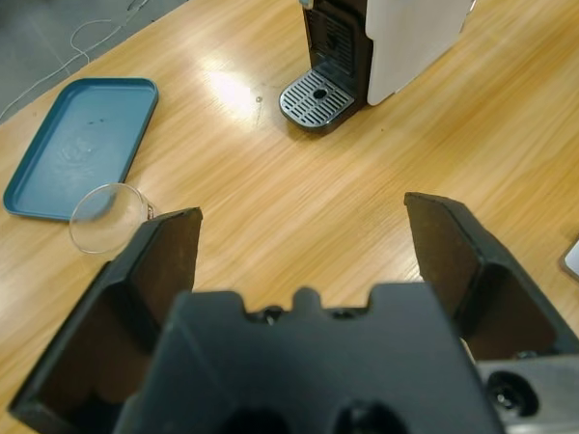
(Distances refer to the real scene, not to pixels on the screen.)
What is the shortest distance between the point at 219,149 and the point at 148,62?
22.9cm

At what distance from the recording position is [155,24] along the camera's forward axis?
0.524 meters

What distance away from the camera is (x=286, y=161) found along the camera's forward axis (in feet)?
1.227

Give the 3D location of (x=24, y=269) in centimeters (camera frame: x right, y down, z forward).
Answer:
(-32.9, 6.5, 36.2)

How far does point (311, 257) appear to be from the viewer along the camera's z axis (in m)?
0.318

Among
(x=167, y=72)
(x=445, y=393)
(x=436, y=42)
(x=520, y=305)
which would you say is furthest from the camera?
(x=167, y=72)

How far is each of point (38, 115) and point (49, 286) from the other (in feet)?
0.972

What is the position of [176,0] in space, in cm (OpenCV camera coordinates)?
(-72.2, -138.1, 190.4)

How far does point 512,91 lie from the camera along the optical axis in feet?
1.212

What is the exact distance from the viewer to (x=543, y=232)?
0.291 meters

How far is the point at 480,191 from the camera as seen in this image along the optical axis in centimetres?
32.0

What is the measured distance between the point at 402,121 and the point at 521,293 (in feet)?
1.154

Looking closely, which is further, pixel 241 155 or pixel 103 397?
pixel 241 155

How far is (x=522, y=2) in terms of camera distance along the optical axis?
0.435 m

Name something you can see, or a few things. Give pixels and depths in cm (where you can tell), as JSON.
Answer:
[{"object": "machine", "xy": [401, 29], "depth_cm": 30.9}, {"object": "glass", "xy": [108, 216]}]

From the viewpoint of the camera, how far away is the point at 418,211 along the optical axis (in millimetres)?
117

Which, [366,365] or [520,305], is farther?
[520,305]

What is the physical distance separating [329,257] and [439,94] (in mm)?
270
